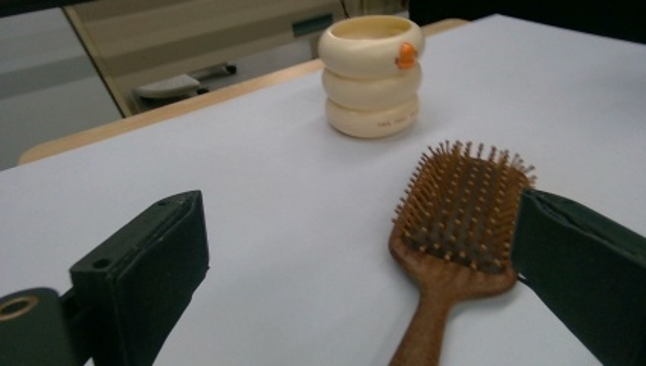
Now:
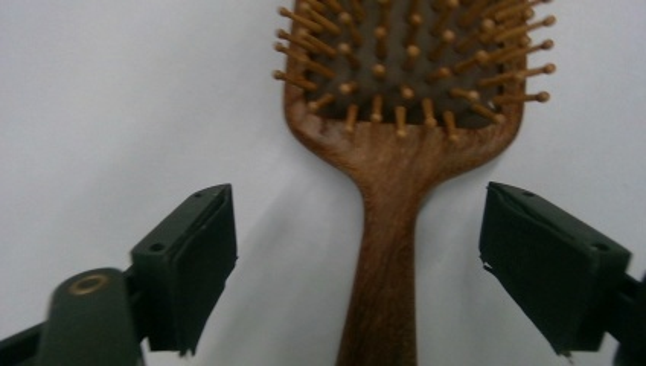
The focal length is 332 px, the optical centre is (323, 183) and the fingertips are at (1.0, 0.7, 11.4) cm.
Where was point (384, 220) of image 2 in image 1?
[430, 302]
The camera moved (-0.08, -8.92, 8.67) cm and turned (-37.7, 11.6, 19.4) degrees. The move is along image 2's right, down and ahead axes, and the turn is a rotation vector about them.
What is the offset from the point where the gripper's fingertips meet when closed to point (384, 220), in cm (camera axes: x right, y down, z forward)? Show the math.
Match in image 1: (430, 302)
Lens distortion: small
Without the rotation = (430, 302) rotated by (37.7, -11.6, -19.4) degrees = (354, 48)
Shift in y = 48 - 220 = -172 px
Pixels from centre = 48 - 183 = -135 px
Depth = (focal length × move down - pixels from centre × move ahead) / shift = (332 × (-8.92) - (-135) × 8.67) / (-172) = (-2961.44 - (-1170.45)) / (-172) = -1790.99 / (-172) = 10.4 cm
Right of the camera = (x - centre x) × depth / focal length = (384 - 323) × 10.4 / 332 = 1.9 cm
Down from the camera = (y - centre y) × depth / focal length = (220 - 183) × 10.4 / 332 = 1.2 cm
From the fingertips = (right, down, depth) - fingertips = (1.9, 1.2, 10.4) - (1.0, 0.7, 11.4) = (0.9, 0.5, -1.0) cm
Between the fingers? yes
